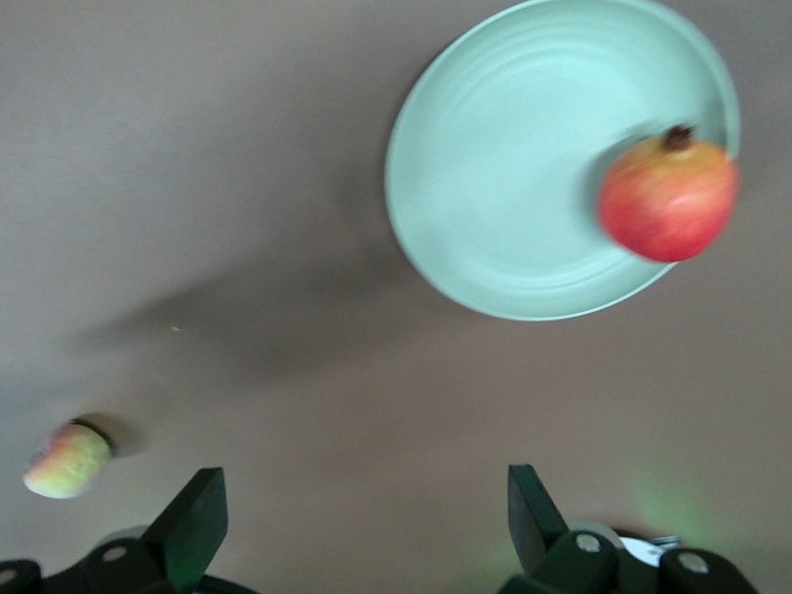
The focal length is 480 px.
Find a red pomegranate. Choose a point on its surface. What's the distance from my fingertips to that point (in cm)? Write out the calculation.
Where the fingertips would meet: at (367, 473), depth ≈ 16.4 cm
Red pomegranate: at (667, 198), depth ≈ 27.4 cm
Ahead = object depth - fingertip depth = 27.4 - 16.4 = 11.0 cm
Right of the fingertips ≈ 16.6 cm
Down from the fingertips ≈ -11.8 cm
Straight-line distance = √(ahead² + right² + down²) = √(11.0² + 16.6² + (-11.8)²) = 23.1 cm
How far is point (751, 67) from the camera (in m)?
0.298
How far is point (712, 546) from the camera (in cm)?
57.8
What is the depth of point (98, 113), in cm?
34.7
